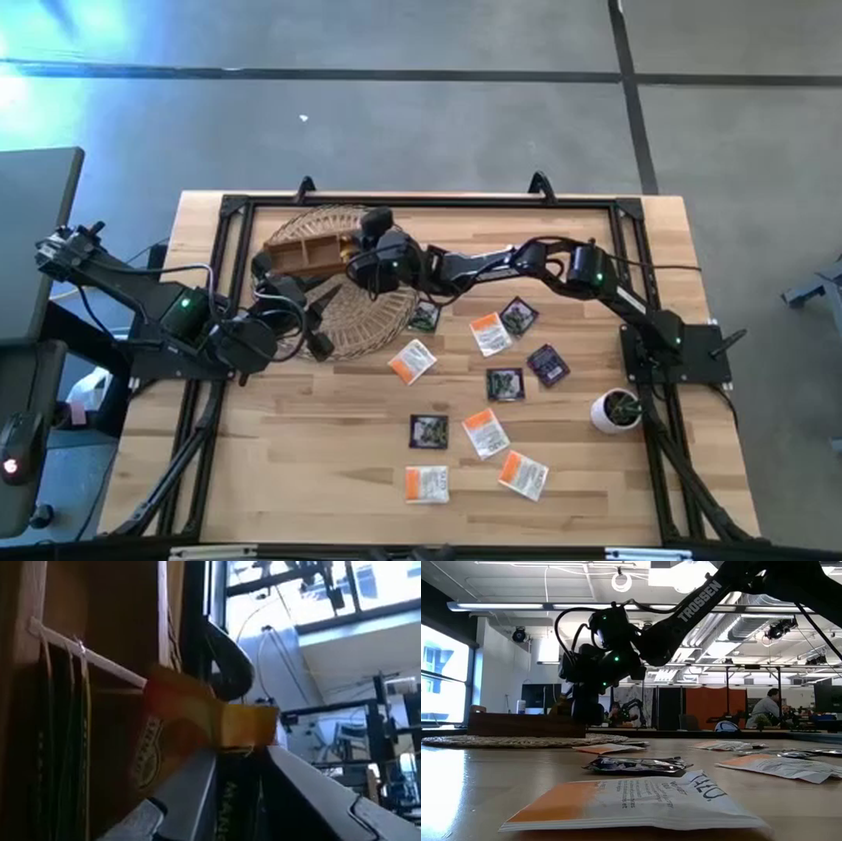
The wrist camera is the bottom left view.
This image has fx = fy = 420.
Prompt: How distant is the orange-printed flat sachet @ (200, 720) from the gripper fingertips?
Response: 16mm

